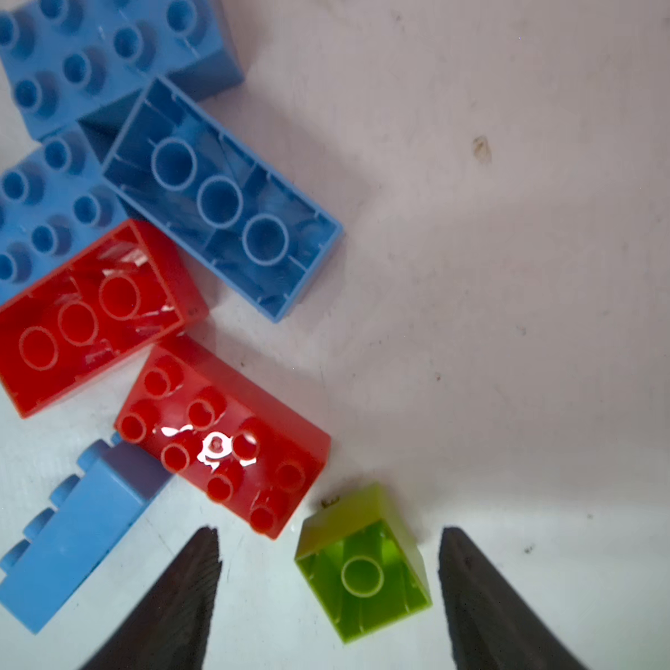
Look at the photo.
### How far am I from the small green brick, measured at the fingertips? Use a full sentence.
The distance from the fingertips to the small green brick is 3.5 cm.

